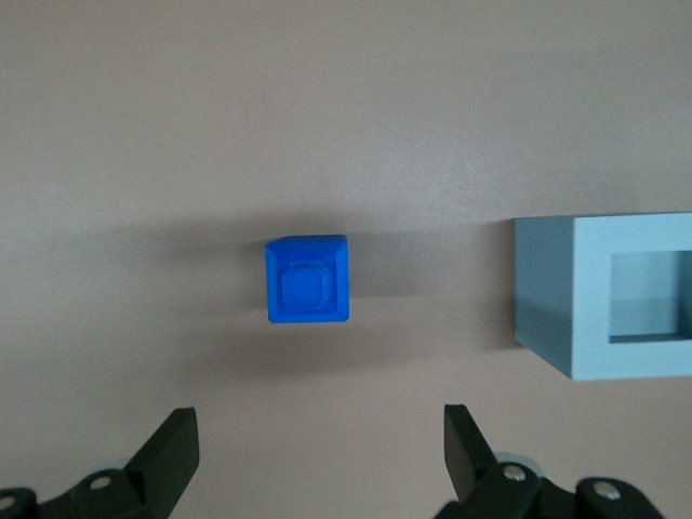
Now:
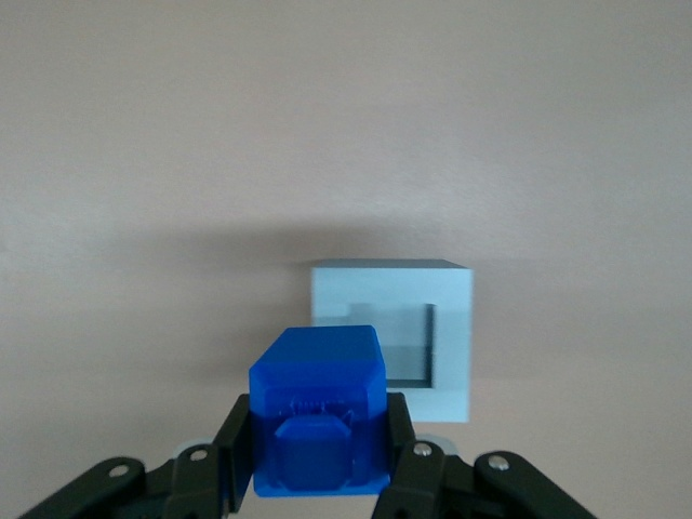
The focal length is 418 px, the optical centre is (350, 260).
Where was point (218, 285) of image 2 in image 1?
[400, 255]
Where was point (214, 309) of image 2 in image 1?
[396, 281]
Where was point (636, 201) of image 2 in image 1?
out of view
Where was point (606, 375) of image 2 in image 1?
out of view
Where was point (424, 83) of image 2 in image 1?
[616, 28]
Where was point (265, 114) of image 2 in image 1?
[447, 66]
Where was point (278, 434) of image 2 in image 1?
moved
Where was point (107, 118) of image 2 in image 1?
[272, 77]
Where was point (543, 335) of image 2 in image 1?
out of view
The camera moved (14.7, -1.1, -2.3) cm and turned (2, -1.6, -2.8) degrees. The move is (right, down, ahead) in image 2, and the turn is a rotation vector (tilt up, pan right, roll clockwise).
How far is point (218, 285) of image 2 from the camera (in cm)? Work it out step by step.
In image 1: (400, 255)
Lens distortion: small
Corrected for the turn = (400, 255) rotated by (-2, 1.6, 2.8) degrees = (412, 272)
Disparity in x = 412 - 218 = 194 px
Pixels from centre = 412 - 350 = 62 px
Depth = (focal length * move right - pixels from centre * move ahead) / disparity = (418 * 14.7 - 62 * (-2.3)) / 194 = (6144.6 - (-142.6)) / 194 = 6287.2 / 194 = 32.4 cm
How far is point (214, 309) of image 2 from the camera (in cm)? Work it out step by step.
In image 1: (396, 281)
Lens distortion: small
Corrected for the turn = (396, 281) rotated by (-2, 1.6, 2.8) degrees = (407, 298)
Disparity in x = 407 - 214 = 193 px
Pixels from centre = 407 - 350 = 57 px
Depth = (focal length * move right - pixels from centre * move ahead) / disparity = (418 * 14.7 - 57 * (-2.3)) / 193 = (6144.6 - (-131.1)) / 193 = 6275.7 / 193 = 32.5 cm
